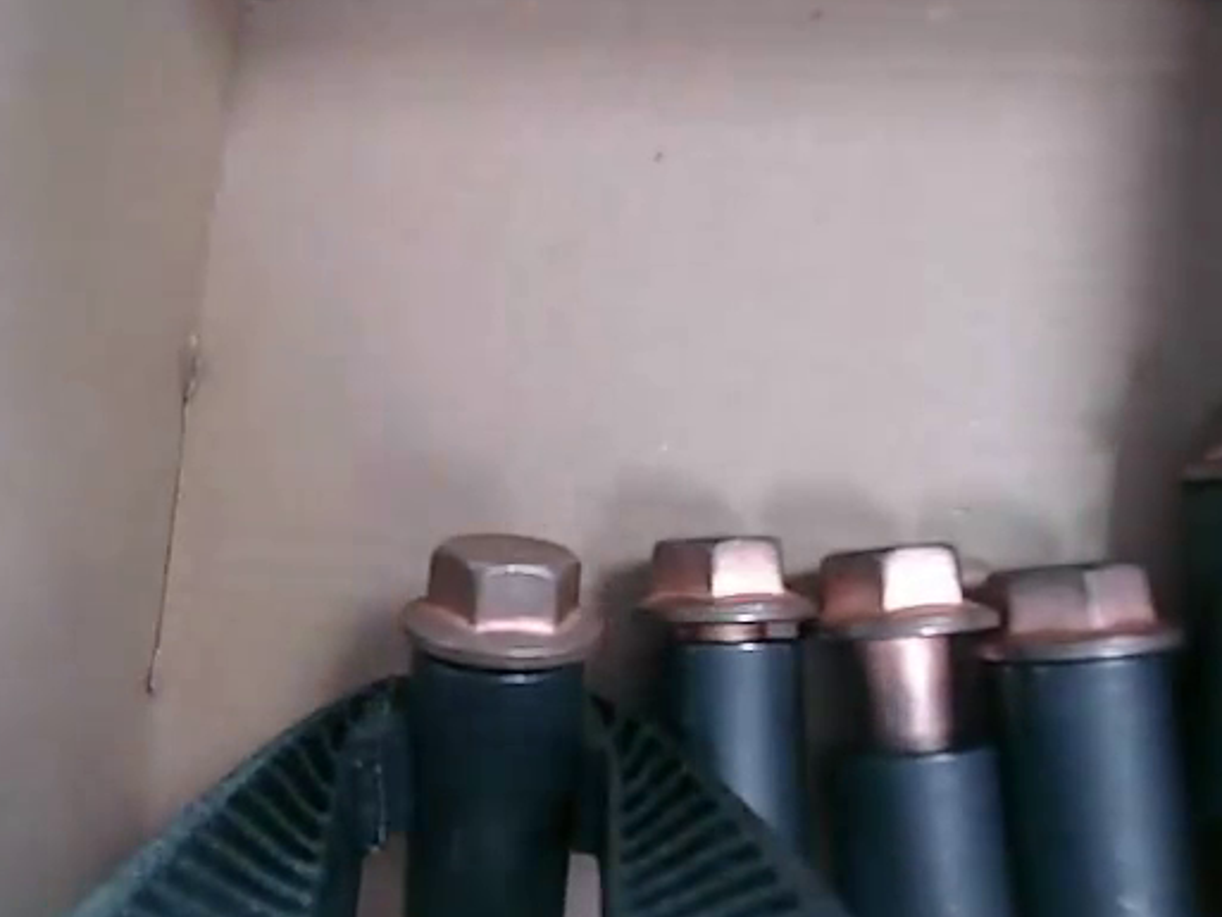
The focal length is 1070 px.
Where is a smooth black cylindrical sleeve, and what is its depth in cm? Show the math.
Position in the image: (496, 741)
Opposite edges: (412, 817), (569, 821)
Apparent size = sqrt((569 - 412)**2 + (821 - 817)**2) = 157 px
Actual size ~ 1.9 cm
Distance = focal length * actual size / apparent size = 1070 * 1.9 / 157 = 12.9 cm
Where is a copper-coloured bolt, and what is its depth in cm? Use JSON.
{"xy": [496, 610], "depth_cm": 11.9}
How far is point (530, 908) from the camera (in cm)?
12.7
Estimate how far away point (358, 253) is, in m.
0.161
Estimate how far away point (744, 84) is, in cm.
15.4
